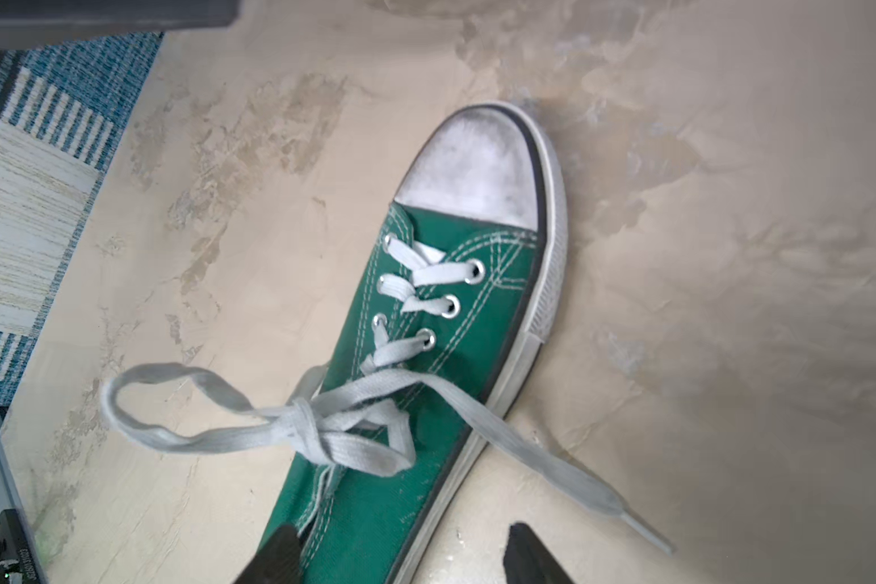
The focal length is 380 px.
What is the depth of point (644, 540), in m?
0.139
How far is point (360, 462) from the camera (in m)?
0.133
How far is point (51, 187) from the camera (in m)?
0.540
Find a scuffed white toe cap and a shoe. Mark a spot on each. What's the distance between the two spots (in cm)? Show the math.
Scuffed white toe cap: at (470, 174), depth ≈ 16.3 cm
Shoe: at (448, 325), depth ≈ 16.3 cm
Difference in the image plane ≈ 6.1 cm
Depth difference = 16.3 - 16.3 = 0.0 cm
Total distance = √(difference in the image plane² + depth difference²) = √(6.1² + 0.0²) = 6.1 cm
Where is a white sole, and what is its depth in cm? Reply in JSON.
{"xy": [535, 328], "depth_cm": 15.7}
